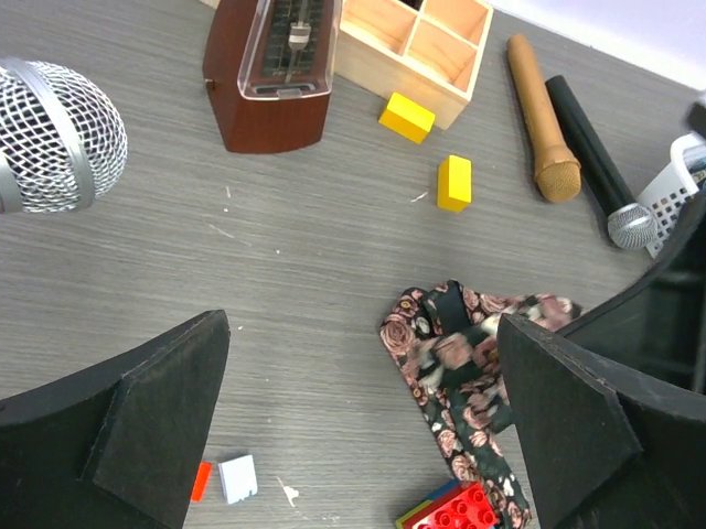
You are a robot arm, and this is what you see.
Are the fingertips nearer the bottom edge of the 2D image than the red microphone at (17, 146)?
Yes.
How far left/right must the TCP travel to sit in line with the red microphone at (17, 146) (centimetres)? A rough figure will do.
10 centimetres left, roughly.
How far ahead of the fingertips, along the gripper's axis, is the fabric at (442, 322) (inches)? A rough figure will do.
Looks like 6 inches.
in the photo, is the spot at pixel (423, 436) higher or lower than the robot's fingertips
The spot at pixel (423, 436) is lower in the photo.
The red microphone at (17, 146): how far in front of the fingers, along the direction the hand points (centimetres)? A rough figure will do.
Approximately 4 centimetres.
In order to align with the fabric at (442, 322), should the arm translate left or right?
The answer is right.
